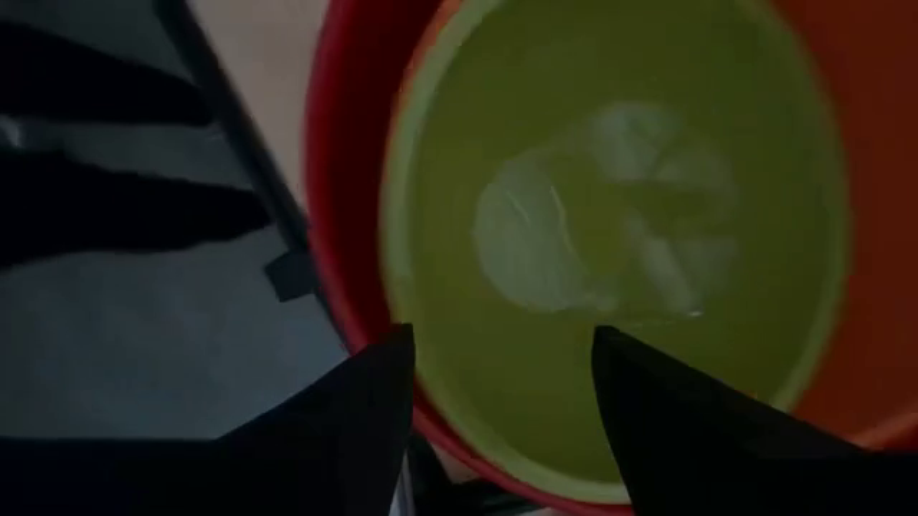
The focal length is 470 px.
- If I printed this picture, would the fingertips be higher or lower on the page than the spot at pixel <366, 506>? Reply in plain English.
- In the picture, the fingertips appear higher than the spot at pixel <366, 506>.
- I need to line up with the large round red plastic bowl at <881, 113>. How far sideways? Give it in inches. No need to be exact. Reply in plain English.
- Probably 6 in right.
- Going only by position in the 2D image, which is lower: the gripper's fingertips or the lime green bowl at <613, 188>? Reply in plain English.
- In the 2D image, the gripper's fingertips appear lower than the lime green bowl at <613, 188>.
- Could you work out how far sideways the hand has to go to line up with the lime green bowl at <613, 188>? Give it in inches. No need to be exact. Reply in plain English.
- Looks like 2 in right.
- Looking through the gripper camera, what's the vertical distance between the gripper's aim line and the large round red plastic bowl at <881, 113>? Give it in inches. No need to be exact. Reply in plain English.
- That's 2 in up, gripper frame.
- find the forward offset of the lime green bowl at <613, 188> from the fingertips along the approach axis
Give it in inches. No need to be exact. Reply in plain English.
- About 4 in, forward only.
